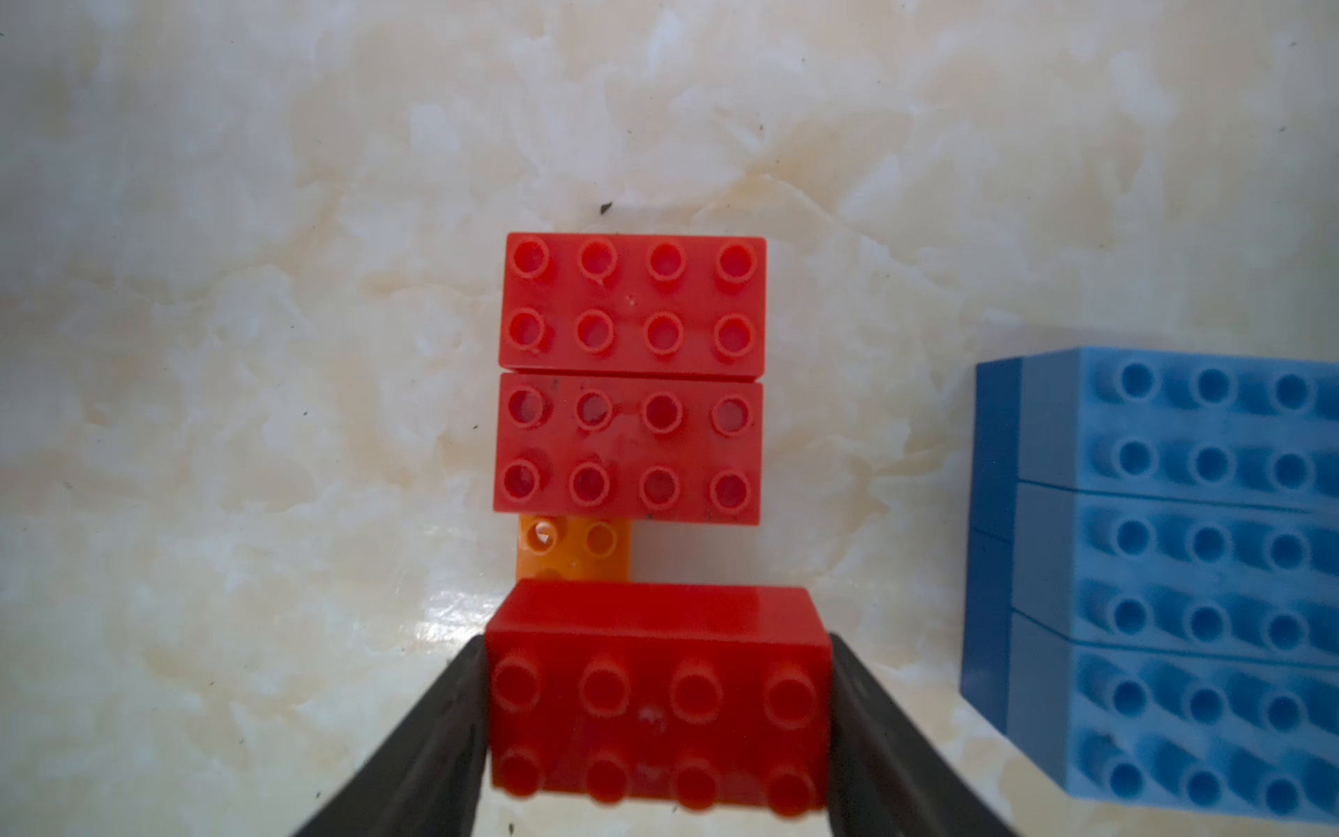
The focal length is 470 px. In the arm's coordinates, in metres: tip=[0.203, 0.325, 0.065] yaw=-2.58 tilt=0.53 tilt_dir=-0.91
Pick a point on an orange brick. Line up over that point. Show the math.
Orange brick: at (572, 553)
Spot straight below the gripper: (658, 672)
Offset right in the picture ≈ -0.025 m
Offset up in the picture ≈ 0.015 m
Picture right, in the arm's axes = (cos(yaw), sin(yaw)) = (cos(-2.58), sin(-2.58)) = (-0.846, -0.533)
Picture up, in the arm's axes = (-sin(yaw), cos(yaw)) = (0.533, -0.846)
Move = offset right × picture right + offset up × picture up = -0.025 × (-0.846, -0.533) + 0.015 × (0.533, -0.846) = (0.029, 0.001) m
Goal = tip + move = (0.203, 0.325) + (0.029, 0.001) = (0.232, 0.326) m
Distance to move = √(0.029² + 0.001²) = 0.029 m
Already lined up (within 0.02 m)? 0.029 ≥ 0.02, so no
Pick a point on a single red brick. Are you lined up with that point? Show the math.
Single red brick: at (655, 718)
Spot straight below the gripper: (658, 672)
Offset right in the picture ≈ 0.001 m
Offset up in the picture ≈ -0.001 m
Picture right, in the arm's axes = (cos(yaw), sin(yaw)) = (cos(-2.58), sin(-2.58)) = (-0.846, -0.533)
Picture up, in the arm's axes = (-sin(yaw), cos(yaw)) = (0.533, -0.846)
Move = offset right × picture right + offset up × picture up = 0.001 × (-0.846, -0.533) + (-0.001) × (0.533, -0.846) = (-0.001, 0.000) m
Goal = tip + move = (0.203, 0.325) + (-0.001, 0.000) = (0.202, 0.325) m
Distance to move = √((-0.001)² + 0.000²) = 0.001 m
Lined up (within 0.02 m)? 0.001 < 0.02, so yes
